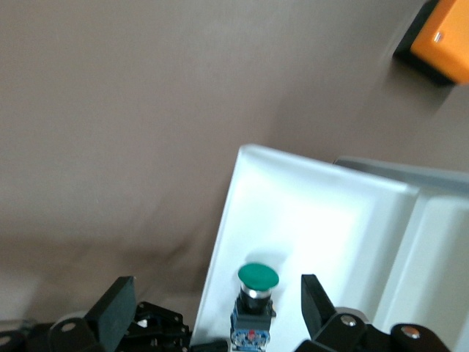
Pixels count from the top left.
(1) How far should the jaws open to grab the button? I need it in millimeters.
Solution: 35
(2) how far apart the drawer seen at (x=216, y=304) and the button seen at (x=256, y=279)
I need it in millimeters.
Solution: 52
